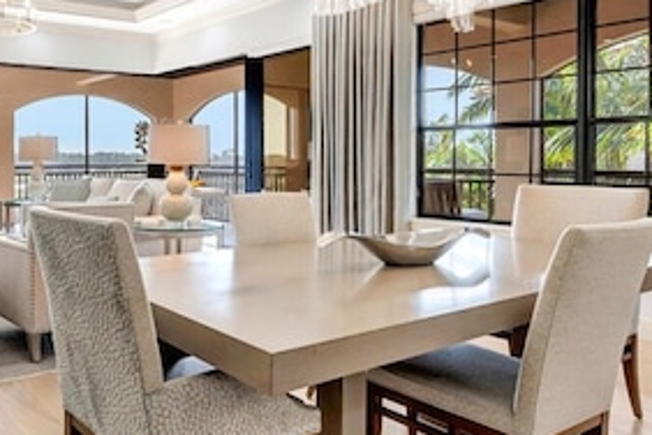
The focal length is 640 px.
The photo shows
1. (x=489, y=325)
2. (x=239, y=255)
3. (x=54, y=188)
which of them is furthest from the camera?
(x=54, y=188)

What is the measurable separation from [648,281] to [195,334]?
65.3 inches

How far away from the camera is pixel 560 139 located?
466cm

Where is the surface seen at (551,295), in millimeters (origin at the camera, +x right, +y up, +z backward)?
(497, -175, -1684)

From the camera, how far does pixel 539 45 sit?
15.4 feet

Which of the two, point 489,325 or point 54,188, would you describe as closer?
point 489,325

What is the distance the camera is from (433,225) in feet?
16.7

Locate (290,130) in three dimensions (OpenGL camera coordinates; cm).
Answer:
(-43, 96, -705)

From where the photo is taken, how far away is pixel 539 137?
475 cm

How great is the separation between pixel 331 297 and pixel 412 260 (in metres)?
0.58

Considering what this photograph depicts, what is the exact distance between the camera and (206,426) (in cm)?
149

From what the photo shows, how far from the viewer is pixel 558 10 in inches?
181

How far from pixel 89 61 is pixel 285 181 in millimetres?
2822

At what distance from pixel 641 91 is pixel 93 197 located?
4.87 meters

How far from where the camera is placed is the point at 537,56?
472 centimetres

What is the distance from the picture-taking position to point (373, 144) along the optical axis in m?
5.30

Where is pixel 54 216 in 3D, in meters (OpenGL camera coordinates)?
(-0.64, 0.00, -1.40)

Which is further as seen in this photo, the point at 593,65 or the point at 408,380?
the point at 593,65

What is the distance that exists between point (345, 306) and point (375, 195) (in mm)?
3648

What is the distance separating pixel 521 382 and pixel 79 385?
111cm

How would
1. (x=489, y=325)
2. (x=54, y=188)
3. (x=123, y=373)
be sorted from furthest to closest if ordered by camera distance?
(x=54, y=188), (x=489, y=325), (x=123, y=373)

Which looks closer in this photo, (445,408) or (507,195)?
(445,408)

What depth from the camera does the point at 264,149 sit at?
6.92 m
